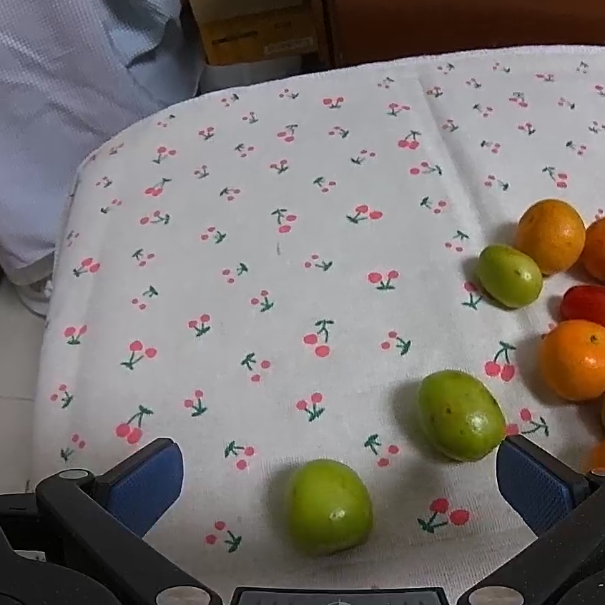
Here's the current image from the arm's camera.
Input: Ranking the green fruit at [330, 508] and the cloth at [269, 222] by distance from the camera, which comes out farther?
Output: The cloth.
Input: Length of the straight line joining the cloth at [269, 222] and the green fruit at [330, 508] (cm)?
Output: 16 centimetres.
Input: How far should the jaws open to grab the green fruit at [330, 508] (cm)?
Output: 3 centimetres.
